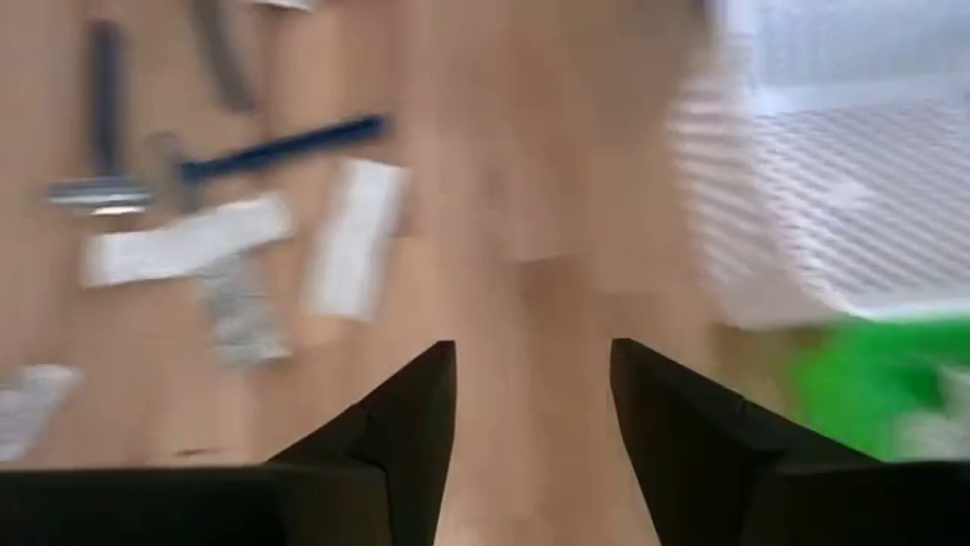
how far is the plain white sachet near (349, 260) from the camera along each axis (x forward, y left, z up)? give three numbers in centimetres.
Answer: (24.3, 7.2, 0.6)
